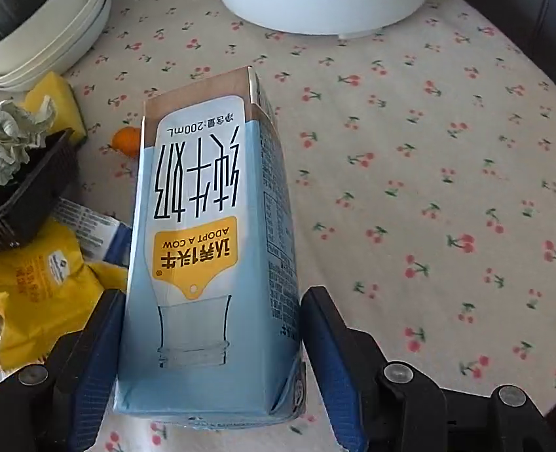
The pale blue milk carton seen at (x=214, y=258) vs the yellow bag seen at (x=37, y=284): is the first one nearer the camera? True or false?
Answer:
true
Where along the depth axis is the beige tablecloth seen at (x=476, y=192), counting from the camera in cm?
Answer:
approximately 24.4cm
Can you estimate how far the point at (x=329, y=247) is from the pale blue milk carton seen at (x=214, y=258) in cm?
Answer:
approximately 14.4cm
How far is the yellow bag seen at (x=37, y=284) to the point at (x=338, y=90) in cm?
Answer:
approximately 25.2cm
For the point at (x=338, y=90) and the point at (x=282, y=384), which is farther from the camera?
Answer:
the point at (x=338, y=90)
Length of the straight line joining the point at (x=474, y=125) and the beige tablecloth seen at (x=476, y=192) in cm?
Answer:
approximately 5.7cm
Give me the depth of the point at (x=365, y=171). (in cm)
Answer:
approximately 26.2cm
